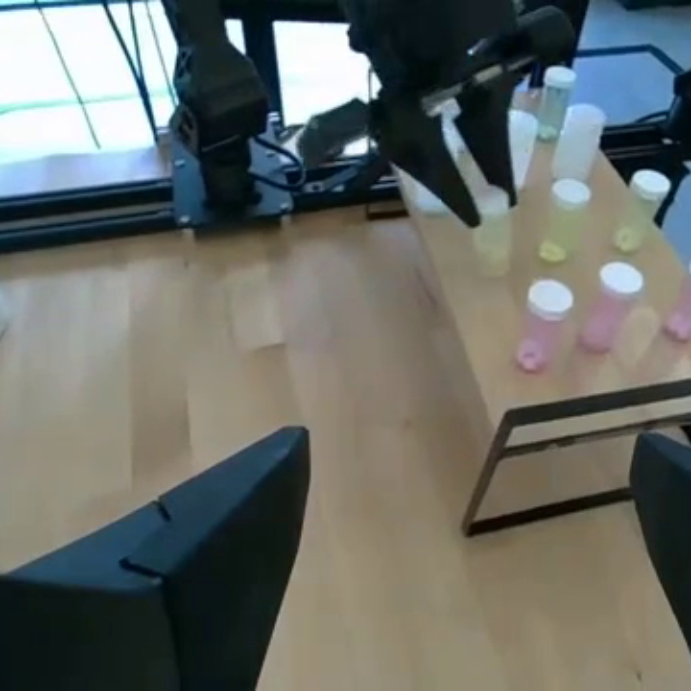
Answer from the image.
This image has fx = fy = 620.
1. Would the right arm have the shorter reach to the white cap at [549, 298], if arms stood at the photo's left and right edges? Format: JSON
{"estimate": "yes"}
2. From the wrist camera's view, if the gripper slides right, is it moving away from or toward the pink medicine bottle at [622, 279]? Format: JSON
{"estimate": "toward"}
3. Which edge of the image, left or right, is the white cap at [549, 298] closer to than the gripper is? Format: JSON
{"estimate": "right"}
